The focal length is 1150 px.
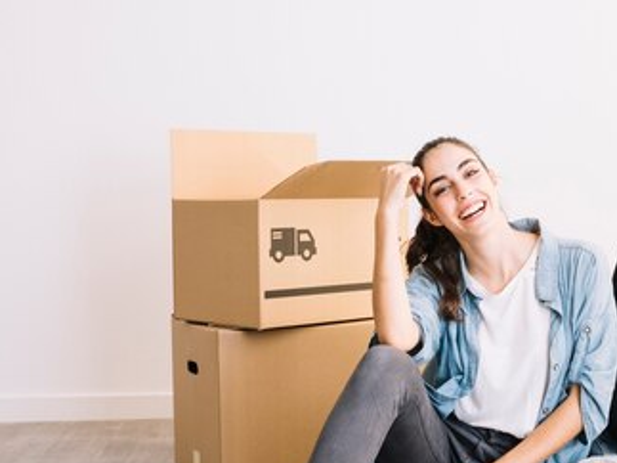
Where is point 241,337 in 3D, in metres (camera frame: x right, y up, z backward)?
(-0.16, -0.25, -2.68)

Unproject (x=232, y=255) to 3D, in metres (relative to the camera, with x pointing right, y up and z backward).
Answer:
(-0.18, -0.06, -2.72)

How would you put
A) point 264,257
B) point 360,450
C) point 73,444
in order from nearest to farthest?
1. point 360,450
2. point 264,257
3. point 73,444

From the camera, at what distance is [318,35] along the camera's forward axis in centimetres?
363

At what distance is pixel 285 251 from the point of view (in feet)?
8.77

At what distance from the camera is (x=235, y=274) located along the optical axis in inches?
106

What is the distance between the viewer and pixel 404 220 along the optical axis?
9.49ft

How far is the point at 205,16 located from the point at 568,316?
1.87 metres

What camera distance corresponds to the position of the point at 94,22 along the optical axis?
360cm

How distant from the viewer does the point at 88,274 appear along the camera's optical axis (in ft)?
11.9

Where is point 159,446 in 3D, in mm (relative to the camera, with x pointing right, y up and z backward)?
(-418, -604, -3236)

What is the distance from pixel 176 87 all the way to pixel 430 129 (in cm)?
81

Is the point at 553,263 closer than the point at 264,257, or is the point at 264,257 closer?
the point at 553,263

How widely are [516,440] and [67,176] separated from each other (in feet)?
6.38

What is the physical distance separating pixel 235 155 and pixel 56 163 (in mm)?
786

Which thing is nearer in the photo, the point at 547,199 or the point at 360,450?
the point at 360,450

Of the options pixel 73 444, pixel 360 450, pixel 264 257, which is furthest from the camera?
pixel 73 444

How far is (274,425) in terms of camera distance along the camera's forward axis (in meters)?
2.72

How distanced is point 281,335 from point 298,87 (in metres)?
1.14

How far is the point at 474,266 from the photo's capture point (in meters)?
2.22

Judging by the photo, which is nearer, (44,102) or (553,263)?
(553,263)

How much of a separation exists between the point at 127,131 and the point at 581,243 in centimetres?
183

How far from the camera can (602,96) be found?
3711mm
